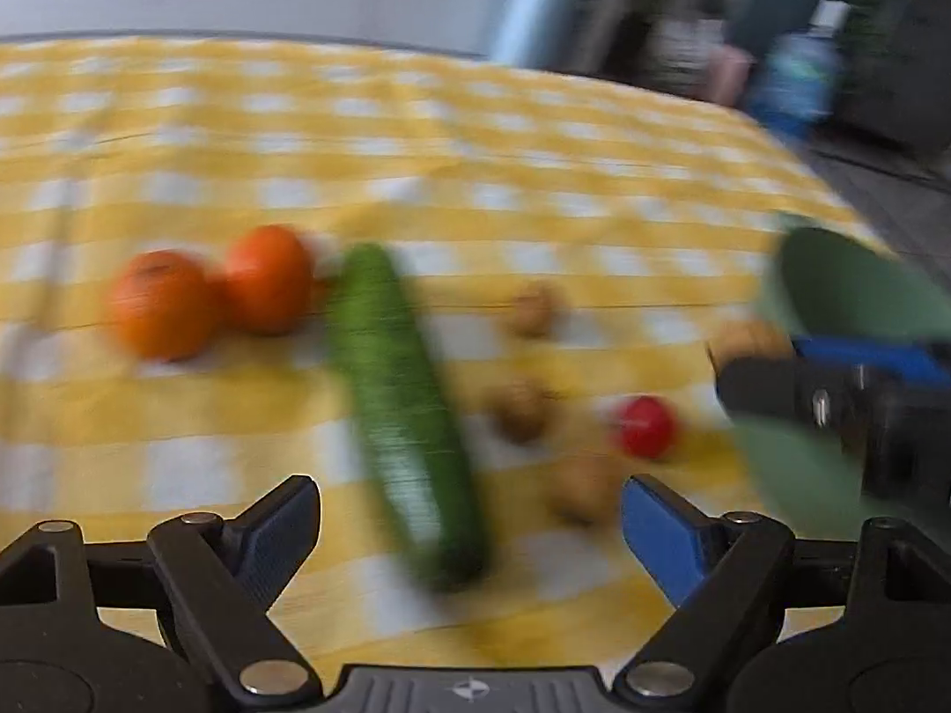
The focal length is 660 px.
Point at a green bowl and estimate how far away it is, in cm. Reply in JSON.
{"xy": [826, 285], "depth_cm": 33.1}
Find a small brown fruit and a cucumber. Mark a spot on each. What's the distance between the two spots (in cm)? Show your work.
Small brown fruit: pixel (537, 309), depth ≈ 29.9 cm
Cucumber: pixel (405, 424), depth ≈ 20.9 cm
Difference in the image plane ≈ 6.5 cm
Depth difference = 29.9 − 20.9 = 9.0 cm
Total distance = √(difference in the image plane² + depth difference²) = √(6.5² + 9.0²) = 11.1 cm
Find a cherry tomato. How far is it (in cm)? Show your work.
Location: (645, 424)
Opposite edges: (647, 396), (647, 459)
Apparent size = 459 − 396 = 63 px
Real size ≈ 2.6 cm
Distance = focal length × real size ÷ apparent size = 660 × 2.6 ÷ 63 = 27.2 cm
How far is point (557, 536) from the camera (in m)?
0.230
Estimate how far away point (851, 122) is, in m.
2.472
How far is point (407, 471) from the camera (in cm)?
20.2
